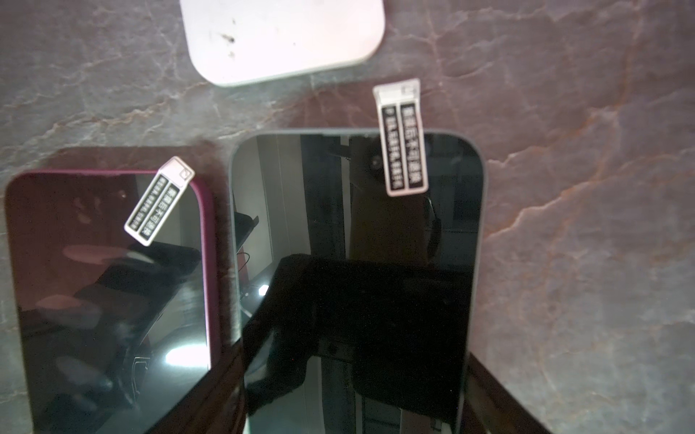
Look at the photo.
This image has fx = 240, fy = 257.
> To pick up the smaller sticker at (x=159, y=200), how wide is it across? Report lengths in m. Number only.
0.011
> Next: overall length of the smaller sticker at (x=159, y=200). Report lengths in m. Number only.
0.031
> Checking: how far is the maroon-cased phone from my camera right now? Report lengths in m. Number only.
0.088
